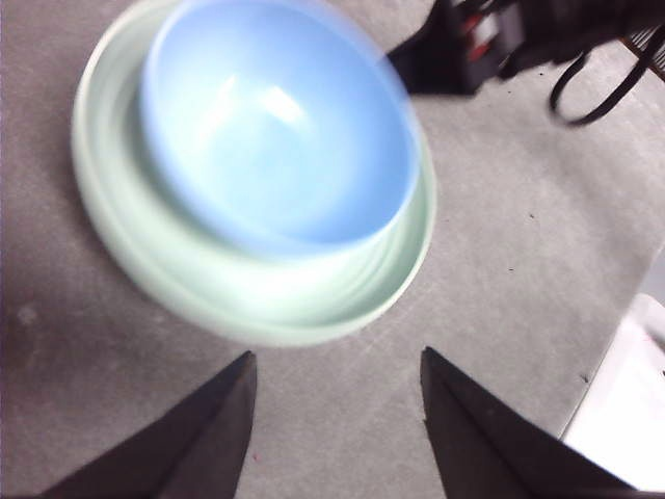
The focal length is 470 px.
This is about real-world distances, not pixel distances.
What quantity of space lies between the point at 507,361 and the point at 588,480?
0.323 metres

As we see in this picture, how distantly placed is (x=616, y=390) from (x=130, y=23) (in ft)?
1.475

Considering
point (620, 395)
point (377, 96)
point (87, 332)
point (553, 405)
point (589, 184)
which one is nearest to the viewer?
point (87, 332)

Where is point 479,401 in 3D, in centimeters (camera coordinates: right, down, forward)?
(2.7, 2.9, 9.1)

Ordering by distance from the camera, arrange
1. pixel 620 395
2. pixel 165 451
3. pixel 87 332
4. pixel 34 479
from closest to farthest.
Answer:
1. pixel 165 451
2. pixel 34 479
3. pixel 87 332
4. pixel 620 395

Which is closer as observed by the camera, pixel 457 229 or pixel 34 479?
pixel 34 479

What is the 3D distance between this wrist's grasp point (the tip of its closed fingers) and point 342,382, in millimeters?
195

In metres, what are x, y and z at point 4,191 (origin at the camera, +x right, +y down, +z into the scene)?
(-0.204, -0.035, 0.287)

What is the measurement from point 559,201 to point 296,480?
39.1cm

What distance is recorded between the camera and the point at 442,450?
10.4 cm

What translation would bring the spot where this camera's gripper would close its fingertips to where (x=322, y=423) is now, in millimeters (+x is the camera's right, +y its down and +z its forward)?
(-12, 78, 169)

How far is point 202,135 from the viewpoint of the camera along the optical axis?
0.287 metres

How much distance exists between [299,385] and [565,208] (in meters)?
0.356

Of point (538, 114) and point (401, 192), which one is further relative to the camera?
point (538, 114)

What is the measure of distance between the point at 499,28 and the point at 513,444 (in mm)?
286

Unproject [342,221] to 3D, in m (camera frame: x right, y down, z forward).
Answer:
(0.001, -0.018, 0.300)

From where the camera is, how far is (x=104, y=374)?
0.850 ft

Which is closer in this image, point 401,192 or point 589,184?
point 401,192

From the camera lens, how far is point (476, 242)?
42.3 cm

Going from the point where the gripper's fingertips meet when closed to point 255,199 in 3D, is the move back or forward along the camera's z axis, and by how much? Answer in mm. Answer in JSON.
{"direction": "forward", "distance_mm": 165}

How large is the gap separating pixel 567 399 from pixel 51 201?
0.396 m

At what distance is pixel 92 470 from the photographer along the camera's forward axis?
7.3cm

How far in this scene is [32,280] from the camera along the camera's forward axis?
0.269 m

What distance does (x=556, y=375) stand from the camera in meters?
0.382

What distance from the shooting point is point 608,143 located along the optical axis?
603 mm

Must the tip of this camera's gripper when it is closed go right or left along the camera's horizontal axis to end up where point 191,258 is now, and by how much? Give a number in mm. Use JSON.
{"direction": "left", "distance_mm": 86}

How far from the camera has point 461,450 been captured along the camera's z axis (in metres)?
0.091
